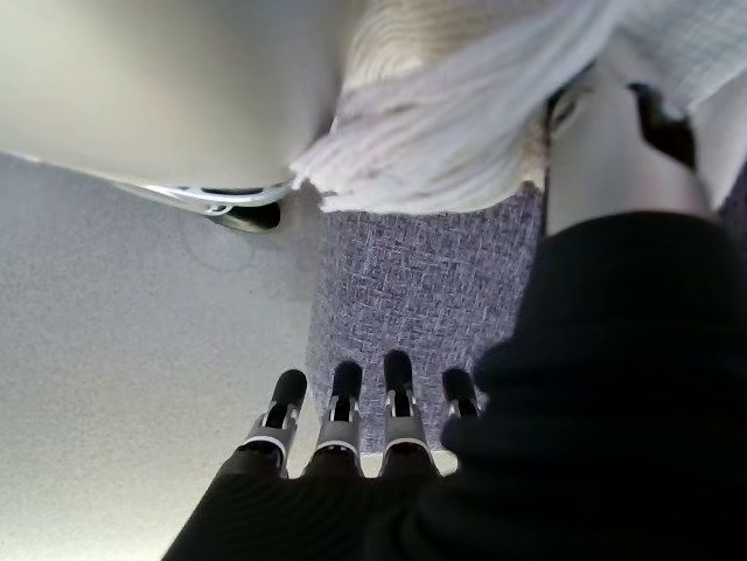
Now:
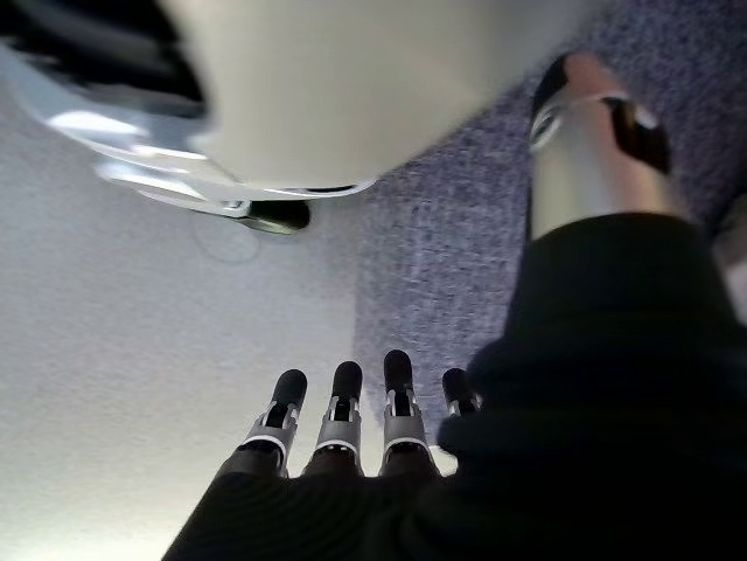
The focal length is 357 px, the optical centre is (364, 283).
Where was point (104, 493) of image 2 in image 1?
[37, 494]
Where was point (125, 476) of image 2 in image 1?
[61, 477]
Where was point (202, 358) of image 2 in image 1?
[155, 355]
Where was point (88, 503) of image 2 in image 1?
[18, 503]
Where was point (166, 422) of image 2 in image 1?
[110, 421]
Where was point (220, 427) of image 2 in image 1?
[169, 429]
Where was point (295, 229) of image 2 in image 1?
[266, 229]
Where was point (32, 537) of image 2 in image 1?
out of view
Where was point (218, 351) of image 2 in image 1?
[173, 348]
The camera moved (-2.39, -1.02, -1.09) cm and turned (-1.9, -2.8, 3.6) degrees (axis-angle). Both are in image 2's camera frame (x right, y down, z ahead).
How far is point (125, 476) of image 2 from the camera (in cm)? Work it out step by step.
Match in image 1: (61, 477)
Lens distortion: small
Without the rotation = (61, 477) rotated by (1.9, 2.8, -3.6) degrees = (106, 472)
Parallax in x = 106 − 125 = -19 px
Pixels from centre = 106 − 364 = -258 px
Depth = (focal length × move right − pixels from centre × move ahead) / parallax = (357 × (-2.39) − (-258) × (-1.09)) / (-19) = (-853.23 − 281.22) / (-19) = -1134.45 / (-19) = 59.7 cm
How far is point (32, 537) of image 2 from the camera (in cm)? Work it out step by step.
Match in image 1: out of view, so can't triangulate
Estimated depth ≈ 56.6 cm
